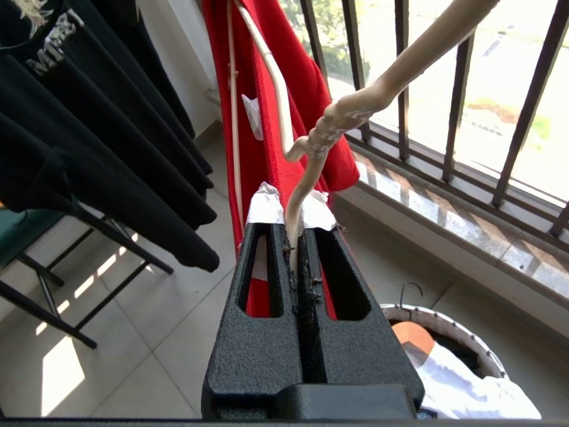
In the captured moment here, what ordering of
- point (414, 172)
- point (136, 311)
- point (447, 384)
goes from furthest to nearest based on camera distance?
1. point (136, 311)
2. point (414, 172)
3. point (447, 384)

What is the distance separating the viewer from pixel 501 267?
93.4 centimetres

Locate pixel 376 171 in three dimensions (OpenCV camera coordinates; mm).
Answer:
(264, -123, 1131)

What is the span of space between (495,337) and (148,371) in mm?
1135

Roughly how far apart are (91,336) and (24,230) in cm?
67.8

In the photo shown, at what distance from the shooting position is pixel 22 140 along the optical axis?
16.57 inches

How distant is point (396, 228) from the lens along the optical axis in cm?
121.4

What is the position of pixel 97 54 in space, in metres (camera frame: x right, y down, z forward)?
(-0.311, -0.263, 0.608)

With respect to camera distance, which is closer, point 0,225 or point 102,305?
point 0,225

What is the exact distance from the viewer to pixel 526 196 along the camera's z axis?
35.22 inches

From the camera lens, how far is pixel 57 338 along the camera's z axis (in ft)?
5.160

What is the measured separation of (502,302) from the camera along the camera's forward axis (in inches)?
42.40

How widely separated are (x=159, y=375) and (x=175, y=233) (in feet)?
2.847

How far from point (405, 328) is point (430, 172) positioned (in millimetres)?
413

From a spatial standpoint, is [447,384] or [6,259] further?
[6,259]

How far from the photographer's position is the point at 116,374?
139.7 centimetres

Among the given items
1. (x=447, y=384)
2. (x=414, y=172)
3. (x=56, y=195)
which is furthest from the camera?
(x=414, y=172)

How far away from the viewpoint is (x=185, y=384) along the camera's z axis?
1295 millimetres

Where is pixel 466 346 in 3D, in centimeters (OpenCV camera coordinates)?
(37.4, 27.5, 81.3)

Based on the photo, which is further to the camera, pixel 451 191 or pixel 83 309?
pixel 83 309

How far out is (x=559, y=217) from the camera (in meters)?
0.798

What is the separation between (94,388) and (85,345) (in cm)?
19.1

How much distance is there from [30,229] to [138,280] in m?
0.605
